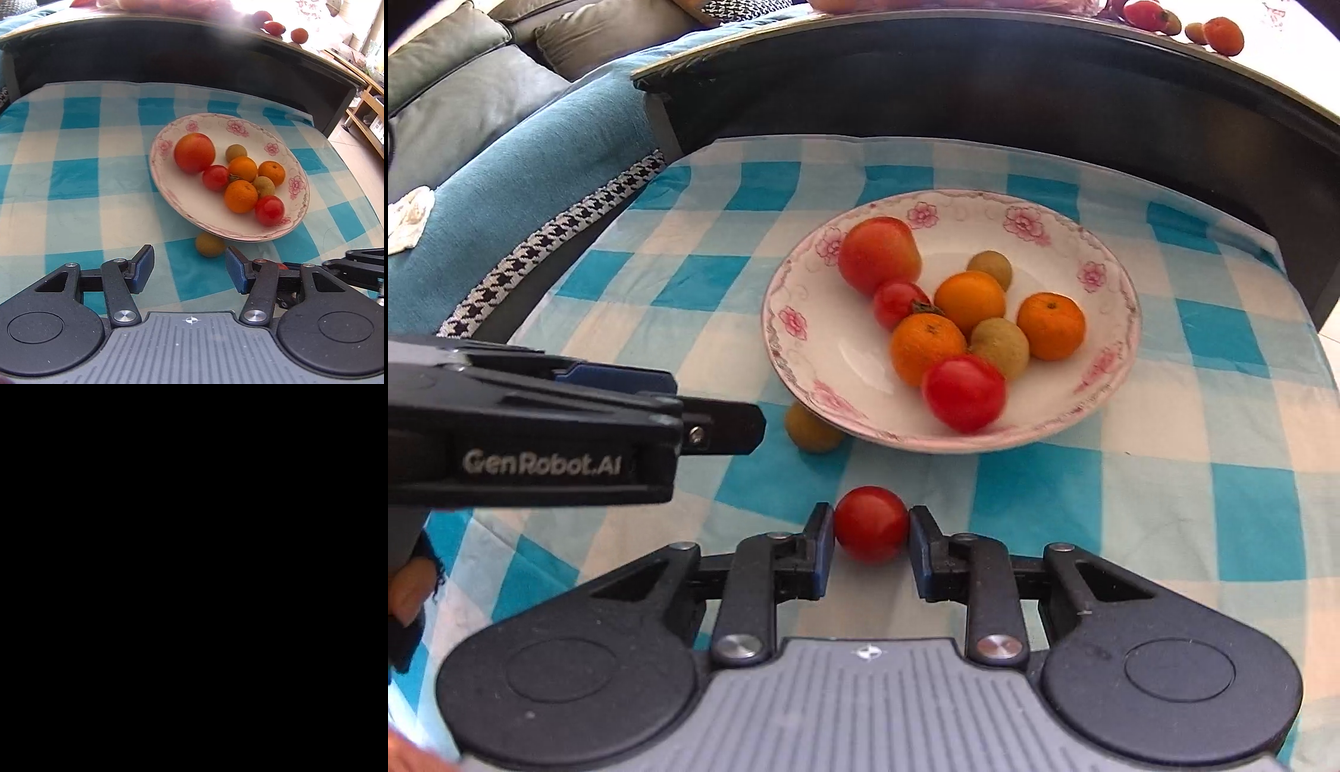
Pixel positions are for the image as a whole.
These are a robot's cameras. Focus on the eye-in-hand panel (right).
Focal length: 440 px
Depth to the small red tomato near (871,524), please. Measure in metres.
roughly 0.133 metres
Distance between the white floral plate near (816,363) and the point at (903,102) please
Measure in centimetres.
roughly 21.7 centimetres
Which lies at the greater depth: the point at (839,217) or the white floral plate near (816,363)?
the point at (839,217)
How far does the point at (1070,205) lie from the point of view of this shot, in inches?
roughly 10.8 inches
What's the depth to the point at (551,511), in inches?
roughly 7.6 inches
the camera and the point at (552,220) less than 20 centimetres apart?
nope
